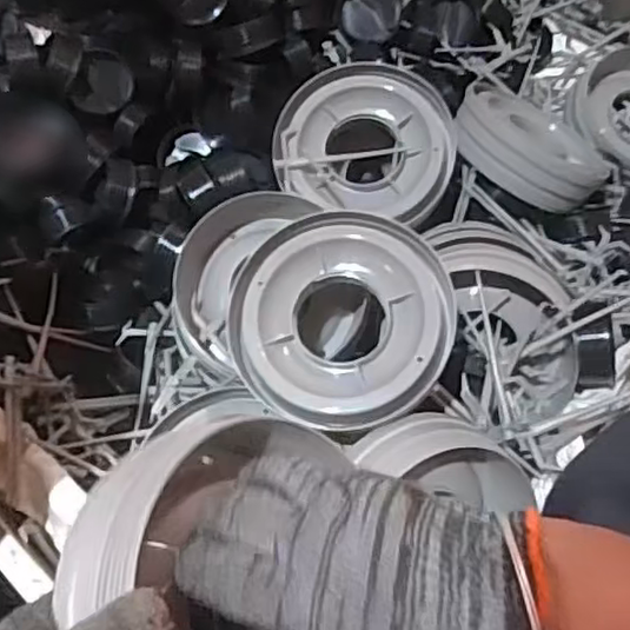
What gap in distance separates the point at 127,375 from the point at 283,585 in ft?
1.475

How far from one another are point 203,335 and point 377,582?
1.229ft

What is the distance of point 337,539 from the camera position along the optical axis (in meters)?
0.289

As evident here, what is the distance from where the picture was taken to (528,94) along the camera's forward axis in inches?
34.45

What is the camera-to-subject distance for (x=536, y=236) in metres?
0.747

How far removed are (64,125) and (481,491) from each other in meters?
0.506

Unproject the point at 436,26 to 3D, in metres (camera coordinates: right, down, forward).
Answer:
(0.138, -0.329, 0.872)

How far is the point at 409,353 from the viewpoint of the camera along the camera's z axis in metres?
0.537

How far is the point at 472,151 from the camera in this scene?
737 millimetres

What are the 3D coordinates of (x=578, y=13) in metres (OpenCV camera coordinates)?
(0.324, -0.370, 0.942)

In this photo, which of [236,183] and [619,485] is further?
[236,183]

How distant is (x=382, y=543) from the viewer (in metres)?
0.287

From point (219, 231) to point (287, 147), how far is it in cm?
9.6

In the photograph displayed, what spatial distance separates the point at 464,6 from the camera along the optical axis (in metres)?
0.860

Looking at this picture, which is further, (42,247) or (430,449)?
(42,247)

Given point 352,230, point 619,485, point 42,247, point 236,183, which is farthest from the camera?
point 42,247

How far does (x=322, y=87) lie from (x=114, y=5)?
286mm

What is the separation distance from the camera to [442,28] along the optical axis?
34.34 inches

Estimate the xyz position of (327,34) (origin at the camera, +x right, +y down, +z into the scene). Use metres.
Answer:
(0.013, -0.291, 0.794)

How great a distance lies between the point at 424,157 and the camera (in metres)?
0.670

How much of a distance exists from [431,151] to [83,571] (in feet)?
1.570

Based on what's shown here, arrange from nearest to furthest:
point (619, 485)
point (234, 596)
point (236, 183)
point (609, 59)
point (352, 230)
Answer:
point (234, 596), point (619, 485), point (352, 230), point (236, 183), point (609, 59)

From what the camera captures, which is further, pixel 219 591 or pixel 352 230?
pixel 352 230
